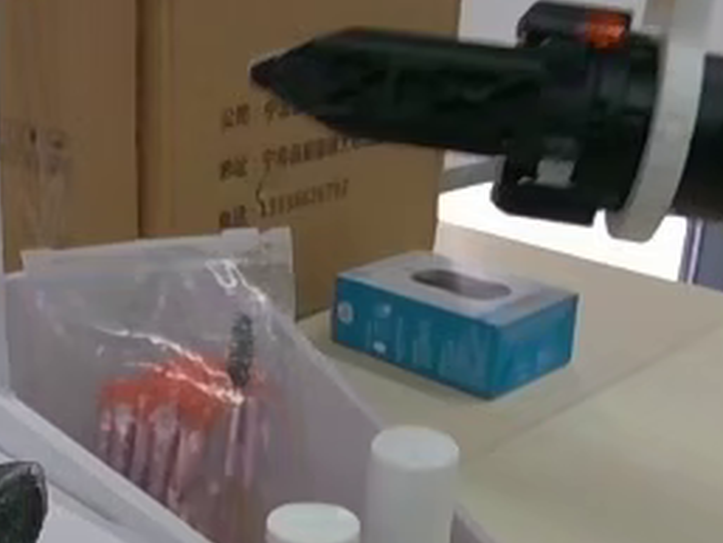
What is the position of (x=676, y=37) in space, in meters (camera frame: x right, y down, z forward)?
(0.087, -0.065, 0.321)

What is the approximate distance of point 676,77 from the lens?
1.046 ft

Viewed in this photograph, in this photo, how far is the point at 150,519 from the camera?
240 mm

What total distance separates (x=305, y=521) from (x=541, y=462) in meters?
0.306

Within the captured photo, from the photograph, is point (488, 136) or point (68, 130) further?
point (68, 130)

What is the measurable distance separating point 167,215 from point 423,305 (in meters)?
0.151

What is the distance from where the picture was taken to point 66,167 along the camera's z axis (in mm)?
616

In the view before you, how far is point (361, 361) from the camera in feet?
2.178

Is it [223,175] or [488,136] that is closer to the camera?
[488,136]

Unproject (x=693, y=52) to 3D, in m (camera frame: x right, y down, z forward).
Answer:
(0.092, -0.061, 0.321)

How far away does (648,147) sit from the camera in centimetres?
32.3

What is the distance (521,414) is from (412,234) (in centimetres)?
23.2

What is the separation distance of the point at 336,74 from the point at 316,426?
0.354 feet

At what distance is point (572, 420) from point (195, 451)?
0.309m

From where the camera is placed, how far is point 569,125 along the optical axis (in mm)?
327

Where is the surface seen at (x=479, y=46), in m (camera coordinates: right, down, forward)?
(0.033, -0.065, 0.332)

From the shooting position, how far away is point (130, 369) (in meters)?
0.369

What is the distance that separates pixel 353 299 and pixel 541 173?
1.099 ft

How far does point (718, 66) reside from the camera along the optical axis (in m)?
0.330

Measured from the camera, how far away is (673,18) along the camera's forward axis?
1.057 feet
